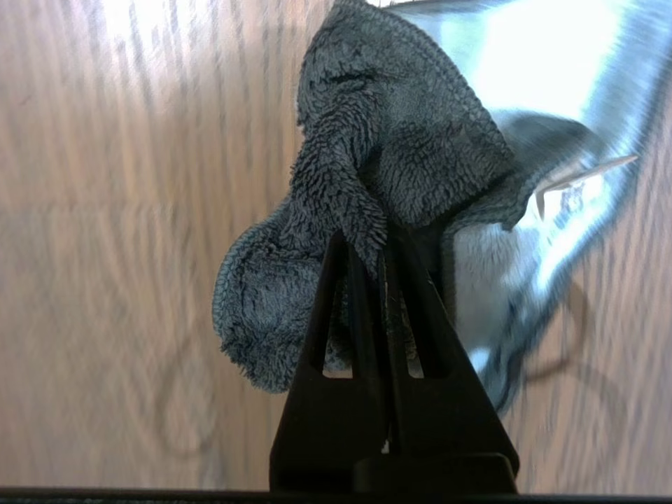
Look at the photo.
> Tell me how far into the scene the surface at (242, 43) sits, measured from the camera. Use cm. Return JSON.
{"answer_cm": 18.5}
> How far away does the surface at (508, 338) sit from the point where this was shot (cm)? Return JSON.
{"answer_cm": 19.2}
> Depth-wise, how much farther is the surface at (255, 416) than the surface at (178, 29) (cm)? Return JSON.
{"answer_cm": 5.1}
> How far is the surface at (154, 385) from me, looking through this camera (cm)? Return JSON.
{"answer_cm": 24.3}
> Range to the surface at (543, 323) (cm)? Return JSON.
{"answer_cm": 19.7}
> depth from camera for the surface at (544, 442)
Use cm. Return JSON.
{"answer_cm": 21.8}
